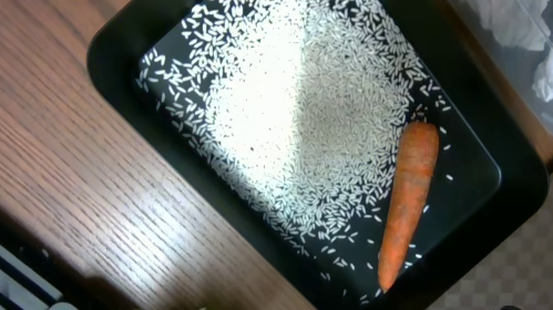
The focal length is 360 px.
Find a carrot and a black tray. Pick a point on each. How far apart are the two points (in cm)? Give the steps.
Carrot: at (406, 205), depth ≈ 26.1 cm
Black tray: at (522, 183), depth ≈ 27.3 cm
Offset in the image plane ≈ 9.4 cm
Depth offset = 27.3 - 26.1 = 1.2 cm
Straight-line distance = sqrt(offset in the image plane^2 + depth offset^2) = sqrt(9.4^2 + 1.2^2) = 9.5 cm
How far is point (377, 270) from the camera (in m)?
0.29
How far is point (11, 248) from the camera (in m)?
0.24
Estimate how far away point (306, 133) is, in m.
0.26
